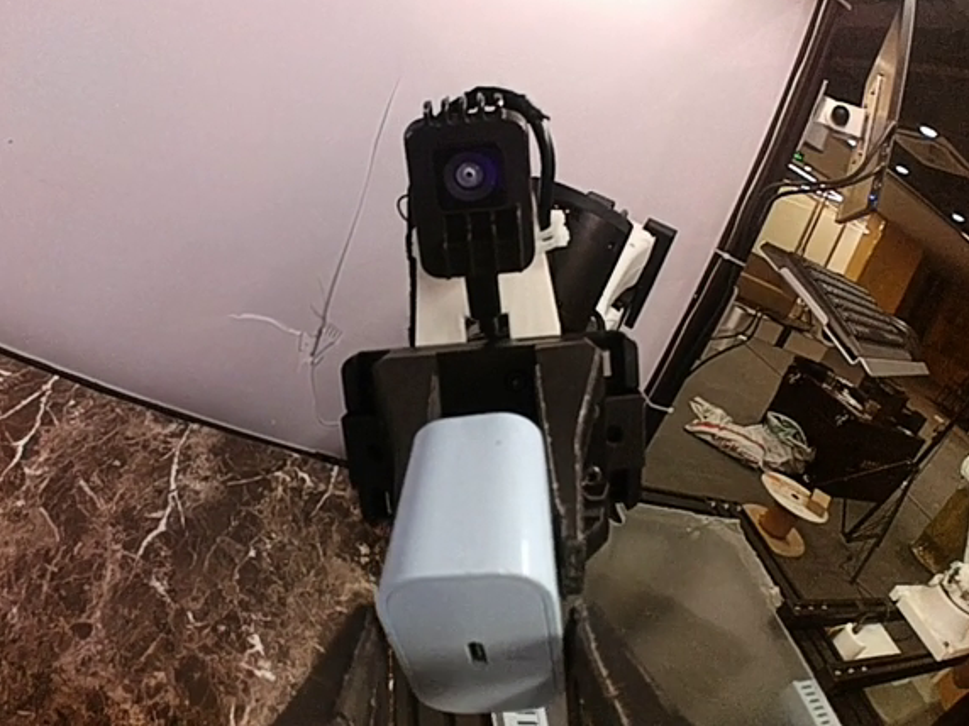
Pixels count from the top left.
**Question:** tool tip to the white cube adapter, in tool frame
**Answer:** 0.3 centimeters left, 1.9 centimeters up, 0.8 centimeters back.

